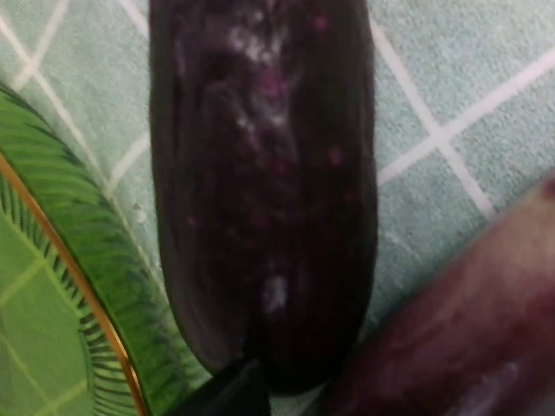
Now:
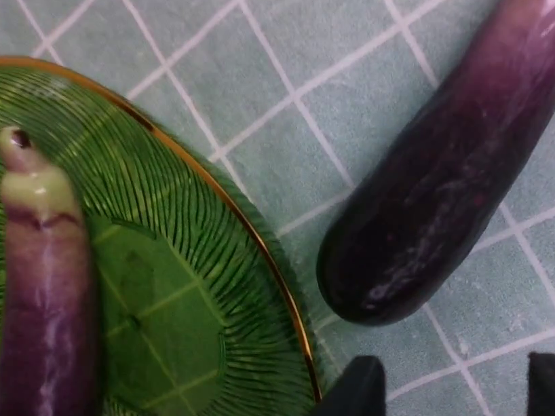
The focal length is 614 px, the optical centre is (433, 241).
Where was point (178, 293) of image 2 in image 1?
[25, 277]
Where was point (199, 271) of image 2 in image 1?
[38, 246]
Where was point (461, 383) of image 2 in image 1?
hidden
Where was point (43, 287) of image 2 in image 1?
out of view
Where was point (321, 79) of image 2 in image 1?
out of view
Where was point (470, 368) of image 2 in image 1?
hidden
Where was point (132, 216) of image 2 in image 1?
out of view
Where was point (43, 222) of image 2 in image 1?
out of view
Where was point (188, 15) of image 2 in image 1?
out of view
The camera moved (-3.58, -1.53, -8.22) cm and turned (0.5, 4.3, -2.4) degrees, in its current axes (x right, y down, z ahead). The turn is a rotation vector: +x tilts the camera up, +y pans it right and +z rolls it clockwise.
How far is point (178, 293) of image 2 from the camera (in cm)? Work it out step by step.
Match in image 1: (25, 277)
Lens distortion: small
Corrected for the turn = (25, 277) rotated by (-0.5, -4.3, 2.4) degrees = (-47, 265)
Parallax in x = -47 - 178 = -225 px
Pixels from centre = -47 - 433 = -480 px
Depth = (focal length * move right - pixels from centre * move ahead) / parallax = (614 * (-3.58) - (-480) * (-8.22)) / (-225) = (-2198.12 - 3945.6) / (-225) = -6143.72 / (-225) = 27.3 cm
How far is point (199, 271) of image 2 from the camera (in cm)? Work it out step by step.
Match in image 1: (38, 246)
Lens distortion: small
Corrected for the turn = (38, 246) rotated by (-0.5, -4.3, 2.4) degrees = (-31, 233)
Parallax in x = -31 - 199 = -230 px
Pixels from centre = -31 - 433 = -464 px
Depth = (focal length * move right - pixels from centre * move ahead) / parallax = (614 * (-3.58) - (-464) * (-8.22)) / (-230) = (-2198.12 - 3814.08) / (-230) = -6012.2 / (-230) = 26.1 cm
